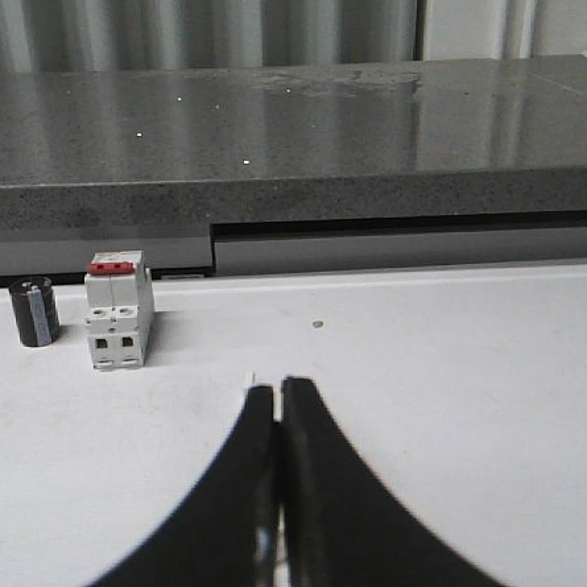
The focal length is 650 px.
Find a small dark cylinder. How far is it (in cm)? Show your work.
Position in the image: (33, 302)
Edge pixels: (28, 278), (43, 344)
Apparent size = √((43 - 28)² + (344 - 278)²) = 68 px
Physical size ≈ 5.1 cm
Depth = focal length · physical size / apparent size = 650 · 5.1 / 68 = 48.7 cm
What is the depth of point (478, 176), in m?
0.552
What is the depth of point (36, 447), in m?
0.392
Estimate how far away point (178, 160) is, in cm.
60.0
